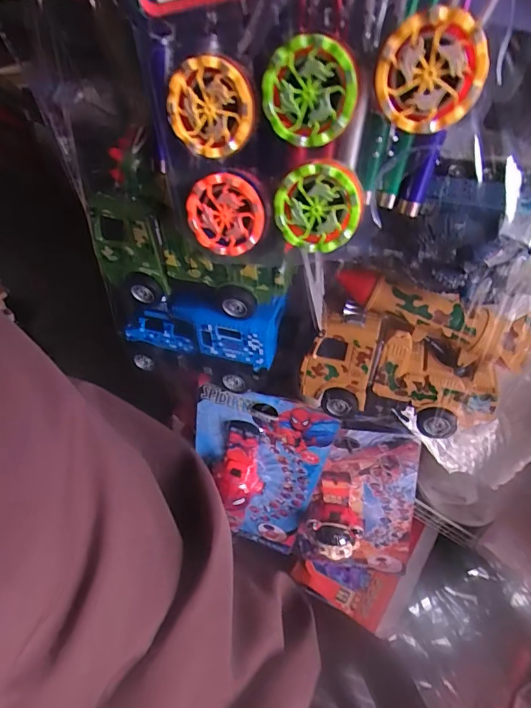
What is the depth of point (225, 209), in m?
0.23
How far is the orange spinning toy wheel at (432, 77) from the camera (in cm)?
17.7
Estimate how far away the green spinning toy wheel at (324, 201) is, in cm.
21.4
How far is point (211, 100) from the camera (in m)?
0.20
